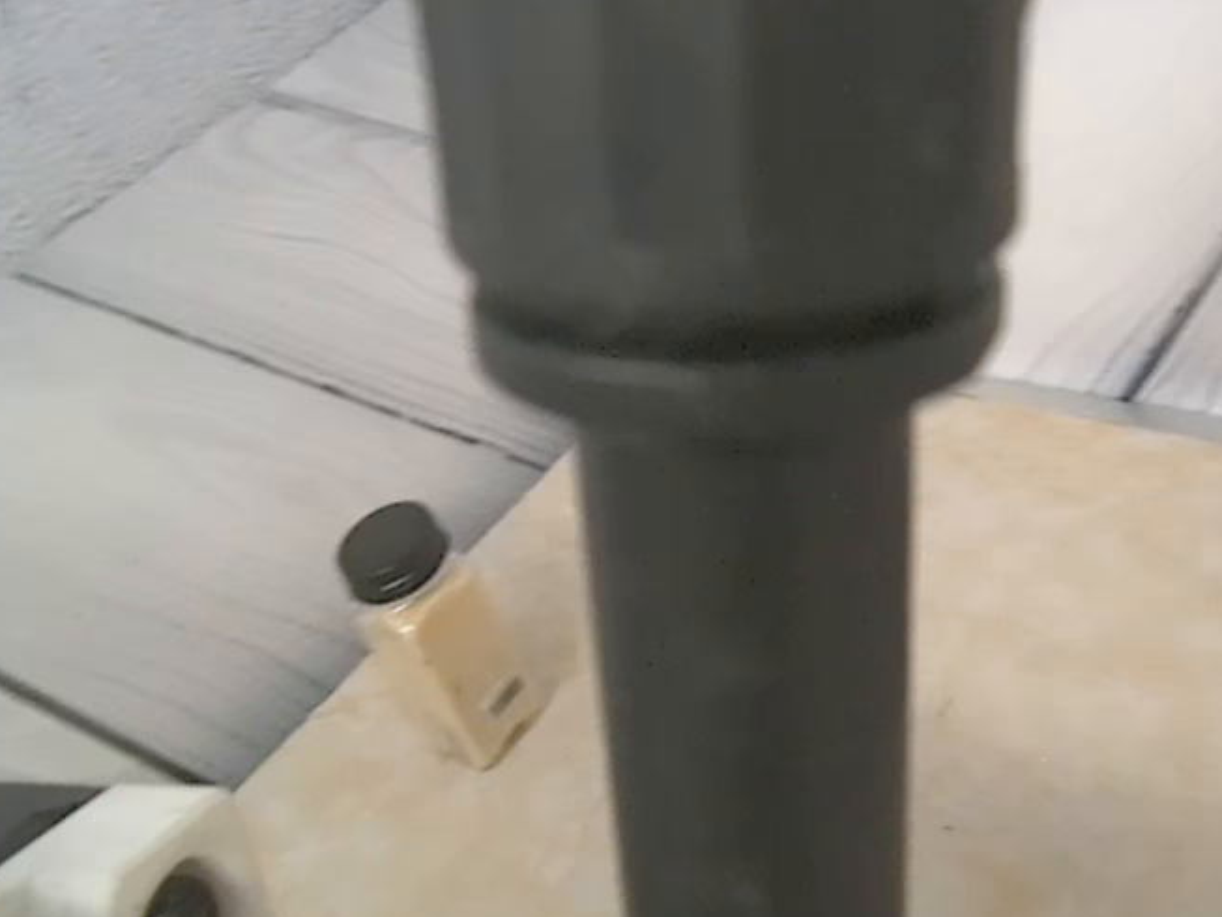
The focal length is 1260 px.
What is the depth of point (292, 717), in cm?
59.7
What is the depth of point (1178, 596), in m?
0.517
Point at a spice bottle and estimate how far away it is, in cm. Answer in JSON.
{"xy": [433, 624], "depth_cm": 49.3}
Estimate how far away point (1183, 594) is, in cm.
51.6
